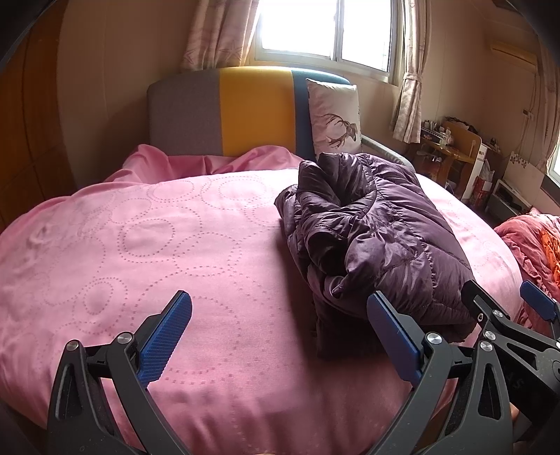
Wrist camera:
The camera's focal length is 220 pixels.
(1) Is the spot at pixel column 405, row 307 further back in the scene than the dark purple quilted puffer jacket near column 378, row 238? Write 1 for yes and 0 for no.
Solution: 0
(2) How far away does the spot at pixel column 368, row 352 sit from the point where this was shot? No need to be exact.
Solution: About 172 millimeters
(3) What's the camera's distance to the spot at pixel column 313, row 168? No need to be exact.
Solution: About 262 millimeters
(4) what depth is the spot at pixel column 162, row 231 at
No need to be exact.
Solution: About 319 millimeters
(5) Tell me how far into the scene the spot at pixel column 327, row 282 sits, measured from the camera. No need to be exact.
Solution: About 172 millimeters
